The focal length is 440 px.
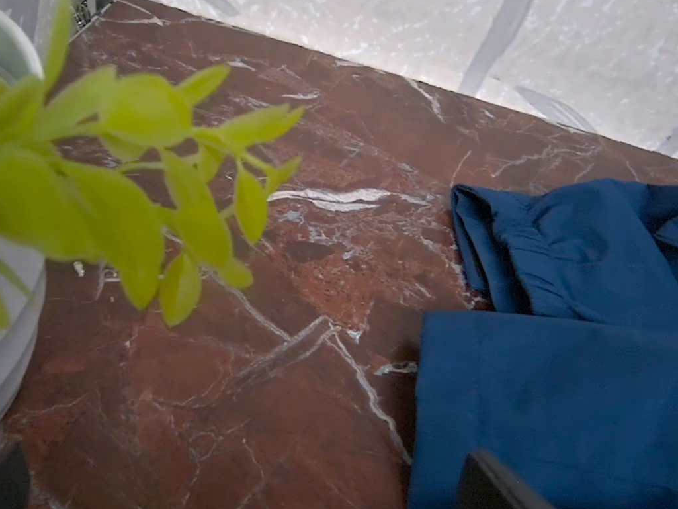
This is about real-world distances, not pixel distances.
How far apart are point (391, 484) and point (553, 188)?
0.27m

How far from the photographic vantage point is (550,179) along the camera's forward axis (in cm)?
38.8

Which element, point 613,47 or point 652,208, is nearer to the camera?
point 652,208

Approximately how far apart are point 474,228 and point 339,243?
8.9 cm

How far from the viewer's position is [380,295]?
0.825 feet

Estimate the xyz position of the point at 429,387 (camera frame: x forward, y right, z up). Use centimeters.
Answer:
(20.1, 3.5, -5.1)

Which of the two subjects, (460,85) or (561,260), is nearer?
(561,260)

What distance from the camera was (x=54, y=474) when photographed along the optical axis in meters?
0.14

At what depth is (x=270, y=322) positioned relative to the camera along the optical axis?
0.706ft

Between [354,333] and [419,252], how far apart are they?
0.250ft

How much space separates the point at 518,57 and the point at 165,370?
427 mm

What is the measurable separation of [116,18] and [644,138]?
0.52m

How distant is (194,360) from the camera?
0.19 meters

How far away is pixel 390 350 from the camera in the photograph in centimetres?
23.2

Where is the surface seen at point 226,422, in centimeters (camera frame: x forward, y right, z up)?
(17.9, -4.7, -6.3)

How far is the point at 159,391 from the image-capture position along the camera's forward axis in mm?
175

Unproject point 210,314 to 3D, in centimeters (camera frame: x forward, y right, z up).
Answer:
(20.6, -6.2, -2.6)

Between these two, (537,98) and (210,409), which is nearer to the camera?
(210,409)

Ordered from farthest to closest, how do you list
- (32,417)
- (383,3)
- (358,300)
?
1. (383,3)
2. (358,300)
3. (32,417)

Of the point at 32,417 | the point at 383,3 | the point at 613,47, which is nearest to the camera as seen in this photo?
the point at 32,417

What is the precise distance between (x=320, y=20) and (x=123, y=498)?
1.348 ft

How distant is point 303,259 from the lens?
24.7 centimetres

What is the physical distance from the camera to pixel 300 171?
294 millimetres
